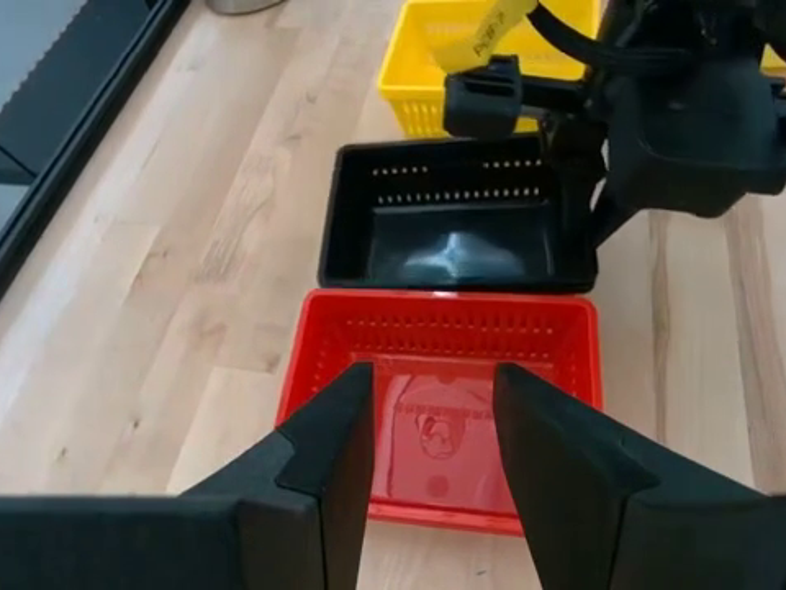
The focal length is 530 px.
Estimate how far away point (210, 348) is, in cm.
36.9
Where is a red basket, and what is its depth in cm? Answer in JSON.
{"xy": [434, 336], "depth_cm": 31.0}
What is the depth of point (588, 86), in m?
0.236
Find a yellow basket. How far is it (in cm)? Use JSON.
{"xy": [408, 56], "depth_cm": 42.1}
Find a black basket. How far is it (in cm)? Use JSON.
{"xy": [444, 223], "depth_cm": 38.7}
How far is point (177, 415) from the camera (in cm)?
34.7
